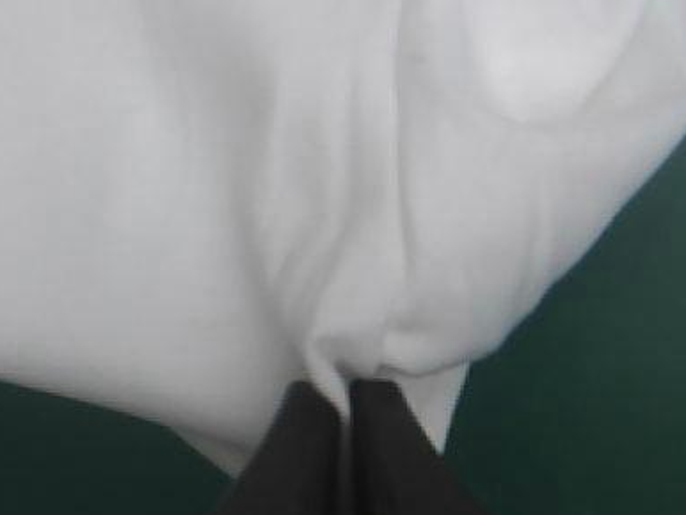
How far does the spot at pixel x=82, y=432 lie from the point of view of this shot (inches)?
Maybe 9.3in.
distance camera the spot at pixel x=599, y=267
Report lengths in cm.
21.2cm, roughly.
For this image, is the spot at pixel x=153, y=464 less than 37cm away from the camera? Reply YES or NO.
YES
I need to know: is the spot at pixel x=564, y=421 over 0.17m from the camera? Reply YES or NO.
YES
